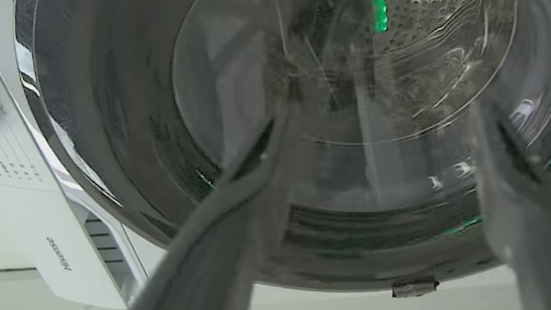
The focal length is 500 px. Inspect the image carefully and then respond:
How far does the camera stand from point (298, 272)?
51.0 cm

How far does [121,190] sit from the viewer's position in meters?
0.438

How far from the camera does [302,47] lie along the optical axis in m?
0.404

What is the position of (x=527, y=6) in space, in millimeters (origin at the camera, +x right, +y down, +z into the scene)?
(178, -105, 322)

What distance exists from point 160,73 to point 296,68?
0.363 ft

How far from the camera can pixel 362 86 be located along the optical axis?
1.420ft

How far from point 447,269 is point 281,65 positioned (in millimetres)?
263

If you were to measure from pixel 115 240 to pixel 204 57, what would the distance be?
0.260 m

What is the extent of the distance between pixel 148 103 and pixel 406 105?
0.218 meters

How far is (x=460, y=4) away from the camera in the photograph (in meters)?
0.360

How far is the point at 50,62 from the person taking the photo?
0.355 meters

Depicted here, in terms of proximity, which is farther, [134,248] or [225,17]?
[134,248]

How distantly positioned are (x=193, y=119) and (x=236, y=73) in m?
0.048

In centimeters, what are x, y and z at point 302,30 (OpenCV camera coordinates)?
(2.0, -9.9, 39.2)

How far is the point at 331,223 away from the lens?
0.509 m

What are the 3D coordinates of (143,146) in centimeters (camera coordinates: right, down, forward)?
(-9.8, -0.8, 41.0)

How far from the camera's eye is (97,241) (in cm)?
56.8

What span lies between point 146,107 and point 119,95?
0.020 m

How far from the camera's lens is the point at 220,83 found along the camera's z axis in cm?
40.8
